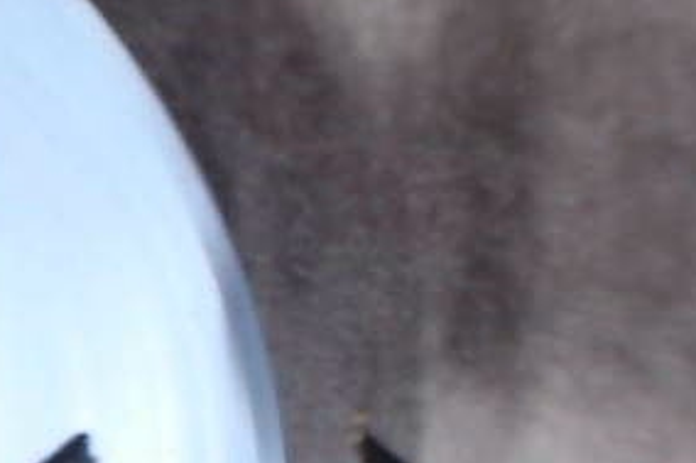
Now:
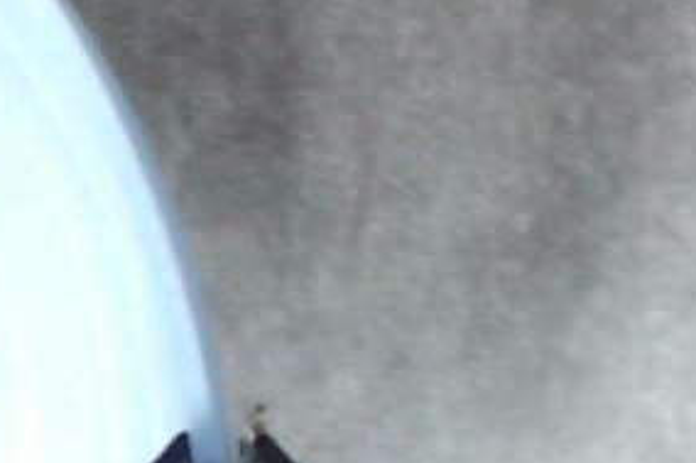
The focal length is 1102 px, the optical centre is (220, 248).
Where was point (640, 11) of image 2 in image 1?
[599, 36]
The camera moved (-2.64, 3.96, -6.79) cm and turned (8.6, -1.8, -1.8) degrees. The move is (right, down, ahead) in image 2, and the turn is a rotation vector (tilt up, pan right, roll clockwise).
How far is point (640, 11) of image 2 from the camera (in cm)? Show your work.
In image 1: (599, 36)
Lens distortion: small
Without the rotation = (599, 36) rotated by (-8.6, 1.8, 1.8) degrees = (635, 215)
Shift in y = 215 - 11 = 204 px
Pixels from centre = 215 - 248 = -33 px
Depth = (focal length * move down - pixels from centre * move ahead) / shift = (1102 * 3.96 - (-33) * (-6.79)) / 204 = (4363.92 - 224.07) / 204 = 4139.85 / 204 = 20.3 cm
